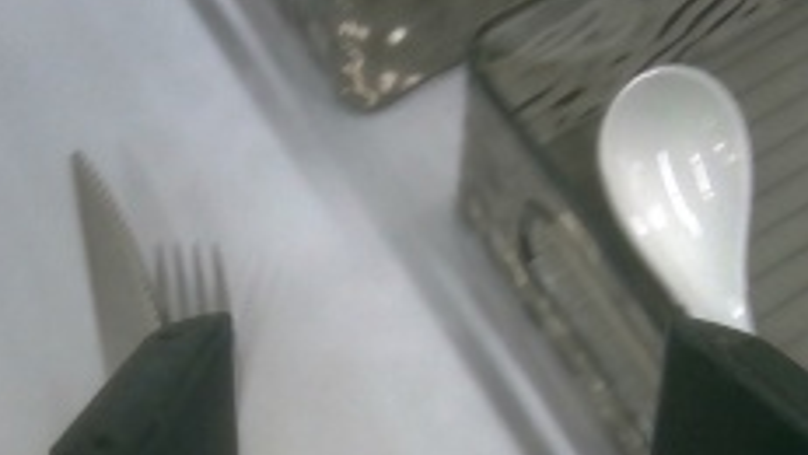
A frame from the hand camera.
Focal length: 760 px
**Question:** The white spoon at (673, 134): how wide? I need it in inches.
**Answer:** 1.6

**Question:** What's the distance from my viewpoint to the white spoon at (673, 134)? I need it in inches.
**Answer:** 8.4

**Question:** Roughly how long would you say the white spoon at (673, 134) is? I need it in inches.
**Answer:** 2.5

